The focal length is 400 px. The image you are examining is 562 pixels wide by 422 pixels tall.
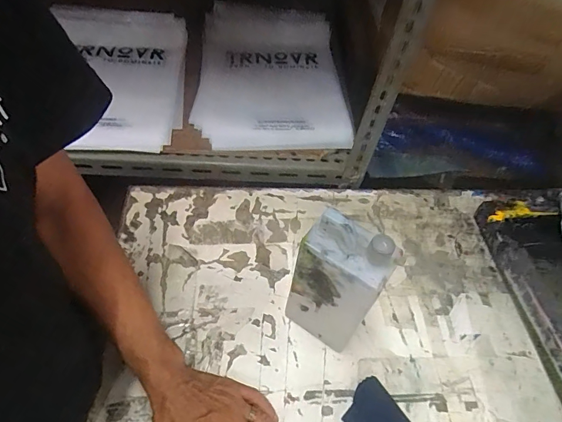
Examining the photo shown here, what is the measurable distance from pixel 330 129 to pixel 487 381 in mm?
451

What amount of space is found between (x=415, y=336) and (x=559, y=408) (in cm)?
19.0

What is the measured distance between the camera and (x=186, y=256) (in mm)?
590

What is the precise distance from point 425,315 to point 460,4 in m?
0.444

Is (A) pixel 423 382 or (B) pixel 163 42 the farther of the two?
(B) pixel 163 42

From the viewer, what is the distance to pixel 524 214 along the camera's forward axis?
25.41 inches

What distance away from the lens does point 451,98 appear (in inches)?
27.91

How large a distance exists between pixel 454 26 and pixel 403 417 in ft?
1.817

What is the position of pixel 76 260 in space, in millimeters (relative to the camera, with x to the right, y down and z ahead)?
(-203, 49, 391)

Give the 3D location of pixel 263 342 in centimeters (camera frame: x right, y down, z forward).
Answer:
(-2.3, 17.5, 52.7)

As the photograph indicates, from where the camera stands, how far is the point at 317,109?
72.8 cm

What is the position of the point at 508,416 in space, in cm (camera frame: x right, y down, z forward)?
(28.5, 25.6, 49.5)

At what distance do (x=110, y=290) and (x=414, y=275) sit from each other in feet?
1.405

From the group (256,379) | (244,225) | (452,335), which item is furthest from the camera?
(244,225)

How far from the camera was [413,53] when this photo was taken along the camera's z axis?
0.509 m

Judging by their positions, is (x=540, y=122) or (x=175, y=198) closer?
(x=175, y=198)

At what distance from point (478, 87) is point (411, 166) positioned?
298 millimetres

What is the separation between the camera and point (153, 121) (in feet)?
2.249

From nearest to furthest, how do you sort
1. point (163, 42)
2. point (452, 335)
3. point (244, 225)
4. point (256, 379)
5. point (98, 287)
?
1. point (98, 287)
2. point (256, 379)
3. point (452, 335)
4. point (244, 225)
5. point (163, 42)

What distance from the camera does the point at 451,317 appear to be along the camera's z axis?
1.865ft

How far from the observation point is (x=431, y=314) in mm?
569

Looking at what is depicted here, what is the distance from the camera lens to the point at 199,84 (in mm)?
758

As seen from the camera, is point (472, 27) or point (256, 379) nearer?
point (256, 379)
